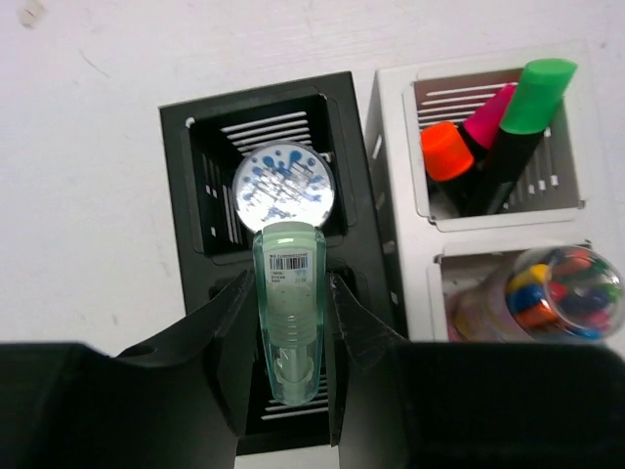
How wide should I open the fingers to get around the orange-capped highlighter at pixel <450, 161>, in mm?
26 mm

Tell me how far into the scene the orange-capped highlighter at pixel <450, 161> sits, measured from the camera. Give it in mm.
222 mm

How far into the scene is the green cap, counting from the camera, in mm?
179 mm

